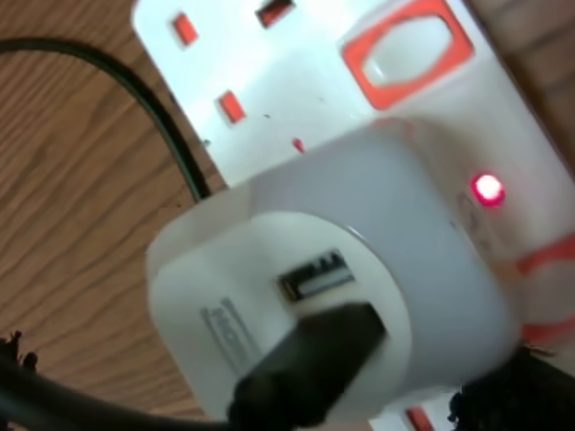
Prompt: aim check on the red light @ (488, 187), tolerance 34 millimetres
Options: Yes | No
Response: No

Prompt: The white adapter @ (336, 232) left of the gripper?
Options: Yes | No
Response: No

Prompt: Determine the vertical component, in the gripper camera image, of the white adapter's offset from the gripper's pointing line.
Options: 36 millimetres down | 36 millimetres up
Response: 36 millimetres up

Prompt: How far must the end effector move forward until its tips are level with the red light @ (488, 187)?
Options: 11 millimetres | 22 millimetres | 41 millimetres
Response: 11 millimetres

